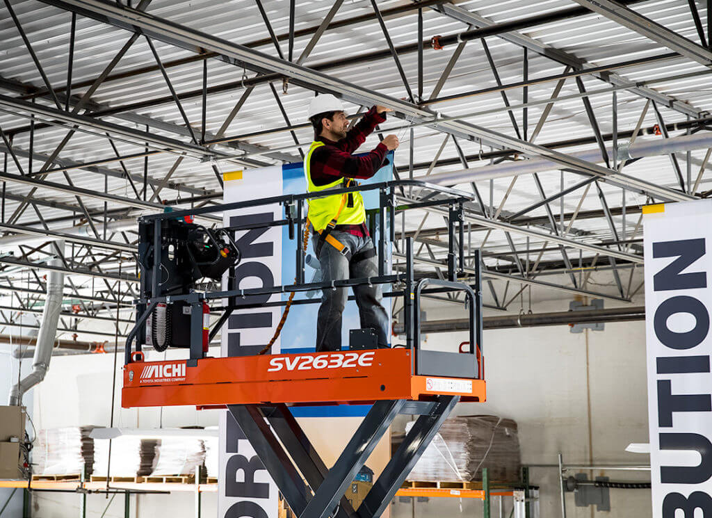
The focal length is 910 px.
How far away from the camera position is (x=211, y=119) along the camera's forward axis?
1375 centimetres

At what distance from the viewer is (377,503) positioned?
20.8 feet

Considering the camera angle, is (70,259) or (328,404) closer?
(328,404)

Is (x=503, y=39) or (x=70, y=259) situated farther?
(x=70, y=259)

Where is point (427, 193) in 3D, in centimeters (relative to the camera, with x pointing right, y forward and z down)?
(123, 1549, -111)

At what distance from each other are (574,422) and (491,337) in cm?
313

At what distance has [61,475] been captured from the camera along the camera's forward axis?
852 inches

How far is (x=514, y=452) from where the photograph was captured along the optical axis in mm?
21312

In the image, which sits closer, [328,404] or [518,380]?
[328,404]

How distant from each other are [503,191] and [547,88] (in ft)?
15.4

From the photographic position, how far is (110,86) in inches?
491

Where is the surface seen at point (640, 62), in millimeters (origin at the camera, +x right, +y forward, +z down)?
(3059, 9773, -2114)

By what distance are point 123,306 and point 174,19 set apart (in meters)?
19.7

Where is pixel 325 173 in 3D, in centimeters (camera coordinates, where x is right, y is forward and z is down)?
(-22, 651, -61)

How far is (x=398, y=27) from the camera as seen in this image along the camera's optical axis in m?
10.5

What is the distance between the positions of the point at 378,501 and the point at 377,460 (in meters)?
5.70

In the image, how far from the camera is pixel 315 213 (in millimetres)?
6633

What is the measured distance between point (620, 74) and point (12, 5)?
24.6 ft

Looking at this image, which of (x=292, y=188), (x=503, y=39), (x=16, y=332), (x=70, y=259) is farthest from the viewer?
(x=16, y=332)

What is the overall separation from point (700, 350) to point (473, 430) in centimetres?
1151

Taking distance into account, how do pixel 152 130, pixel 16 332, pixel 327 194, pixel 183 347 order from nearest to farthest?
pixel 327 194 < pixel 183 347 < pixel 152 130 < pixel 16 332

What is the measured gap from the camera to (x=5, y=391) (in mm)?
29594

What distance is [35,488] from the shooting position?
70.6 ft
